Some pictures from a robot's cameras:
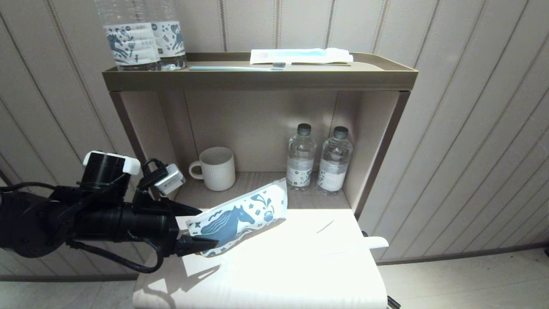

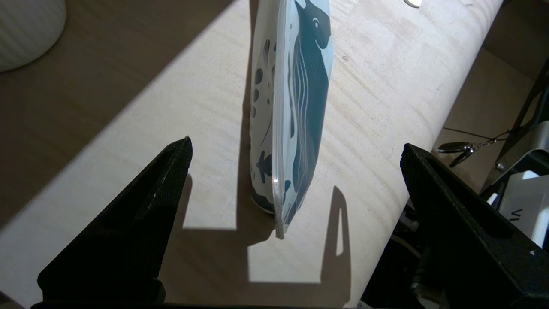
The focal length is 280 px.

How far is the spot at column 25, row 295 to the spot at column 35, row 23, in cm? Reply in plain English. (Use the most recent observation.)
Roughly 15.2 cm in a straight line.

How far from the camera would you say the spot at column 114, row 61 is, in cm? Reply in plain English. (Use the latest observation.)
It's 18.6 cm away.

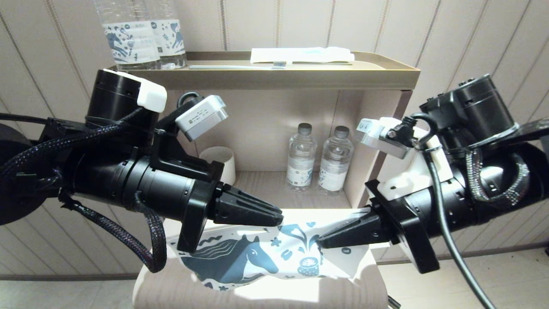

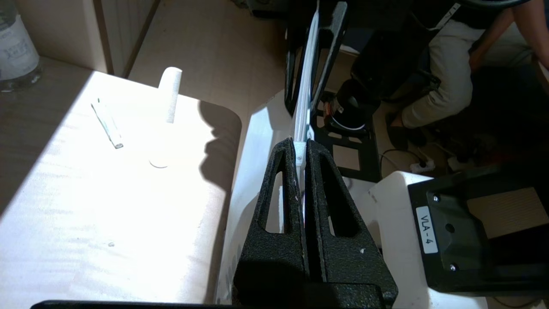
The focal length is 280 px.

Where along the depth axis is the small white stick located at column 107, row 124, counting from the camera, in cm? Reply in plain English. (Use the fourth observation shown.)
It's 32.7 cm away.

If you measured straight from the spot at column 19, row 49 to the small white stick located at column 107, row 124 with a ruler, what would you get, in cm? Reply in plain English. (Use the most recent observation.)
roughly 10.9 cm

